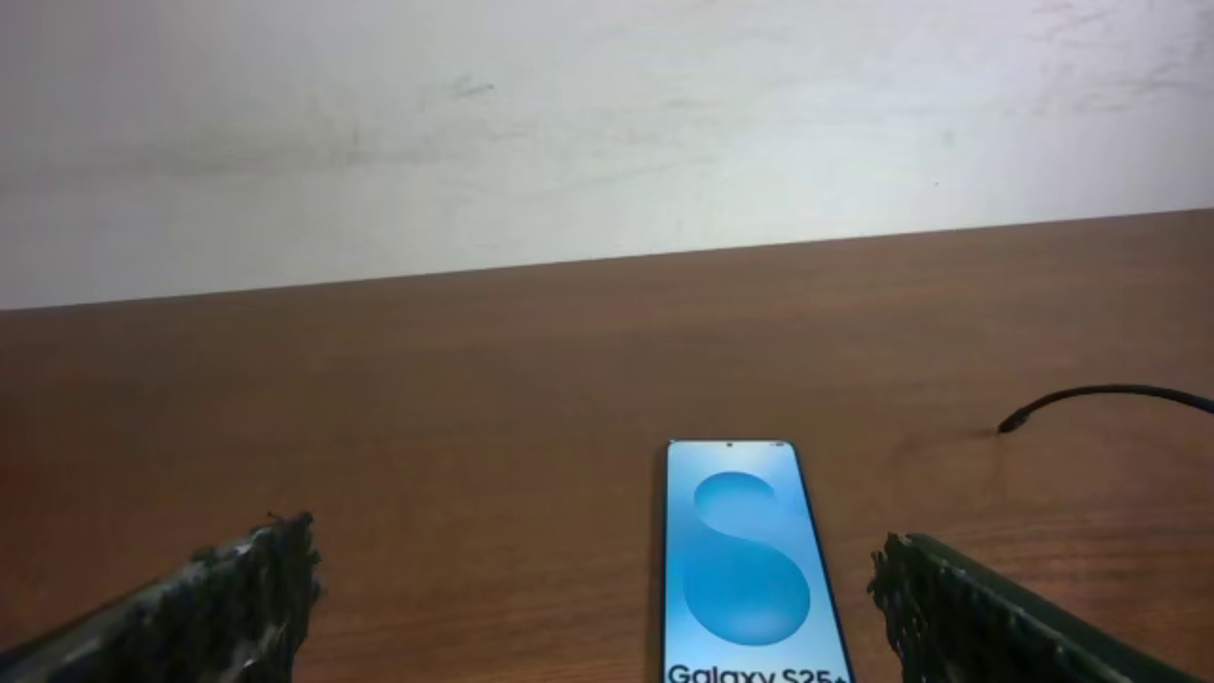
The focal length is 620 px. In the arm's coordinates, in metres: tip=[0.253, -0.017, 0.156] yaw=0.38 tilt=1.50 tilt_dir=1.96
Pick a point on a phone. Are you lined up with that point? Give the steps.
Phone: pixel (752, 632)
Spot straight below the gripper: below the picture
Offset right in the picture: about 0.050 m
Offset up in the picture: about 0.102 m
Picture right, in the arm's axes = (cos(yaw), sin(yaw)) = (cos(0.38), sin(0.38)) = (0.929, 0.371)
Picture up, in the arm's axes = (-sin(yaw), cos(yaw)) = (-0.371, 0.929)
Move = offset right * picture right + offset up * picture up = 0.050 * (0.929, 0.371) + 0.102 * (-0.371, 0.929) = (0.009, 0.113) m
Target = tip + move = (0.253, -0.017) + (0.009, 0.113) = (0.262, 0.096) m
Length of the move = sqrt(0.009^2 + 0.113^2) = 0.113 m
Lined up (within 0.02 m)? 0.113 >= 0.02, so no
